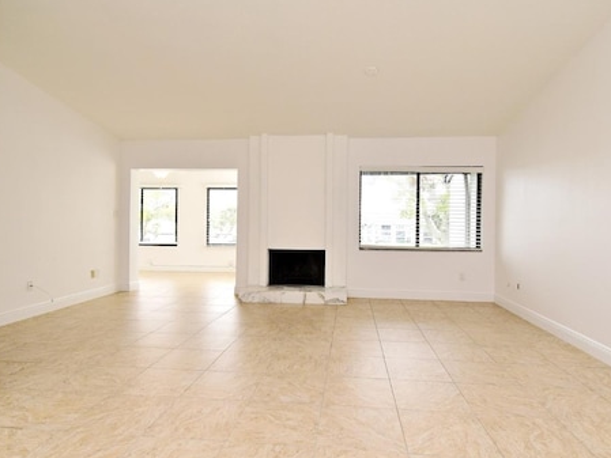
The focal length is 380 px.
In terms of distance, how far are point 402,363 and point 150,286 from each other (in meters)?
5.29

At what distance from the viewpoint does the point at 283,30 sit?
3.51m

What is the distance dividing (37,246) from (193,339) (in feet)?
7.84

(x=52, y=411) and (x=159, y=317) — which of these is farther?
(x=159, y=317)

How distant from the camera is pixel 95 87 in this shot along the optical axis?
4.53 meters

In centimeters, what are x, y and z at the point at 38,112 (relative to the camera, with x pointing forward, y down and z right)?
(449, -136, -310)

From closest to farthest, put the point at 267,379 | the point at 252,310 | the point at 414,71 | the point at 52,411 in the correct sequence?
1. the point at 52,411
2. the point at 267,379
3. the point at 414,71
4. the point at 252,310

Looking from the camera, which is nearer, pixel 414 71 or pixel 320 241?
pixel 414 71

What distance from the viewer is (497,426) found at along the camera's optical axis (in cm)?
204

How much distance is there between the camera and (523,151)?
15.2 feet

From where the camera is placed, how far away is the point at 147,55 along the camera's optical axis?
3.90 meters

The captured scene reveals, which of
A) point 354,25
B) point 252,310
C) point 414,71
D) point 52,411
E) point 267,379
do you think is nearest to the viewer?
point 52,411

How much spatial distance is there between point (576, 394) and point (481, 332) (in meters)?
1.49

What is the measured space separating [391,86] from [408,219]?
7.16ft

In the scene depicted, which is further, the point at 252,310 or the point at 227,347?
the point at 252,310

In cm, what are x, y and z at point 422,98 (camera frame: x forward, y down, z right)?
(457, -157, 140)

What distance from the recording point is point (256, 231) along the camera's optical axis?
5.85 meters

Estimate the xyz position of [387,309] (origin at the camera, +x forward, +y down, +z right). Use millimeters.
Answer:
(5032, 1053, 1076)

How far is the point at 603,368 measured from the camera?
290 centimetres

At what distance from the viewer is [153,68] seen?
163 inches

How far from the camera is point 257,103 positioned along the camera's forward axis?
4840mm

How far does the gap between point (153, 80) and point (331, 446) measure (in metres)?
4.16

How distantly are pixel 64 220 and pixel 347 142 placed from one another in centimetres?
398
